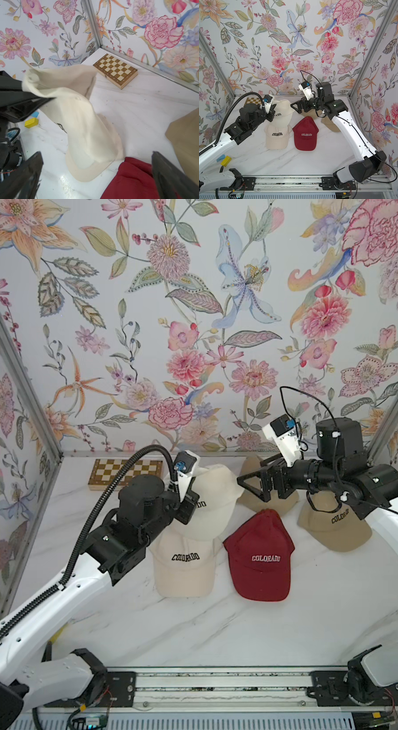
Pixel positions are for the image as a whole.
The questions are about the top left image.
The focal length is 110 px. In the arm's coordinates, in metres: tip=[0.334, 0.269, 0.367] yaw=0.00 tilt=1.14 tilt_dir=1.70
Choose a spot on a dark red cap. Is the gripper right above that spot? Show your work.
Dark red cap: at (132, 179)
Spot straight below the gripper: (123, 179)
Error right in the picture ~ 0.021 m
Error up in the picture ~ -0.001 m
Picture right, in the arm's axes = (cos(yaw), sin(yaw)) = (cos(0.00), sin(0.00)) = (1.000, 0.000)
Picture up, in the arm's axes = (-sin(yaw), cos(yaw)) = (0.000, 1.000)
Move = error right * picture right + error up * picture up = 0.021 * (1.000, 0.000) + (-0.001) * (0.000, 1.000) = (0.021, -0.001) m
New position = tip + move = (0.334, 0.269) + (0.021, -0.001) = (0.355, 0.268) m
Length of the move = sqrt(0.021**2 + (-0.001)**2) = 0.021 m
Lined up (within 0.02 m)? 0.021 >= 0.02, so no
